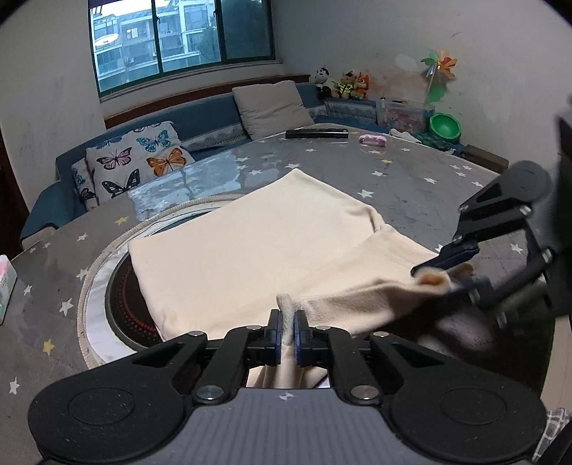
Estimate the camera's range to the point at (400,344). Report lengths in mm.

87 millimetres

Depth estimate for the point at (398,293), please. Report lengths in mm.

175 millimetres

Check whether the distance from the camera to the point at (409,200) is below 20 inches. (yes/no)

yes

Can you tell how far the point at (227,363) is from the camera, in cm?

7.6 centimetres

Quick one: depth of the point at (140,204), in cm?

42.3 centimetres

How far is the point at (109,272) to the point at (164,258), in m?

0.087 metres

